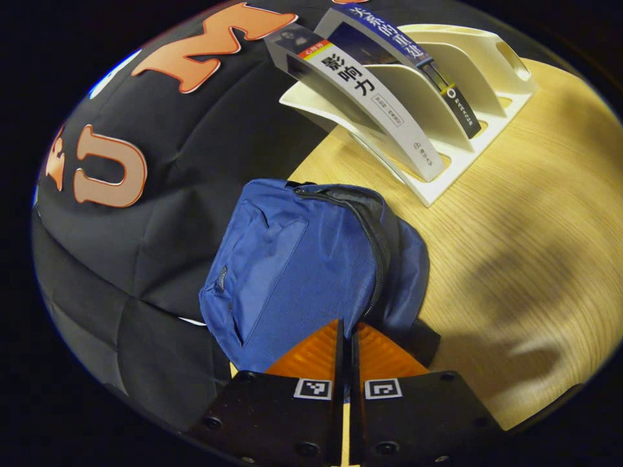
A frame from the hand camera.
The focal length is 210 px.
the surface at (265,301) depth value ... 24 centimetres
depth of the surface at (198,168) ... 49 centimetres
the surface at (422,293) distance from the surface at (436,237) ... 7 centimetres
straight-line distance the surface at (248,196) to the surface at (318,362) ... 36 centimetres
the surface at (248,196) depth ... 39 centimetres
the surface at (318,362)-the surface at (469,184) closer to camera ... The surface at (318,362)
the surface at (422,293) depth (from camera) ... 14 centimetres
